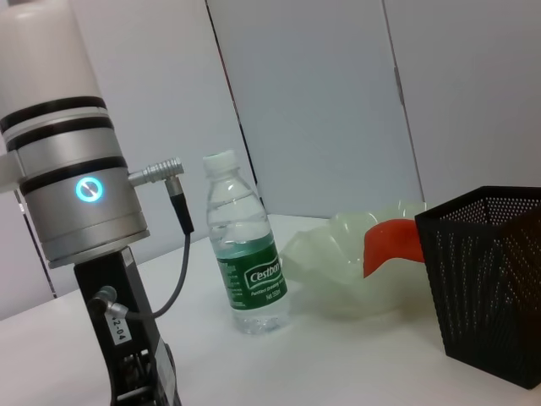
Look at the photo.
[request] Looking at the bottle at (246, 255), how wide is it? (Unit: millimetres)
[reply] Around 58 millimetres
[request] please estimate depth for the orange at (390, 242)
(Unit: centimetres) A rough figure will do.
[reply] Around 47 centimetres
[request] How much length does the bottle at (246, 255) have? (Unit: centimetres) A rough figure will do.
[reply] Around 18 centimetres
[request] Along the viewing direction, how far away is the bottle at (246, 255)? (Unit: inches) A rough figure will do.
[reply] Around 19 inches
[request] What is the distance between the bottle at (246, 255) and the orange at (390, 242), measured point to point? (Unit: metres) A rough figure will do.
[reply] Around 0.13 metres
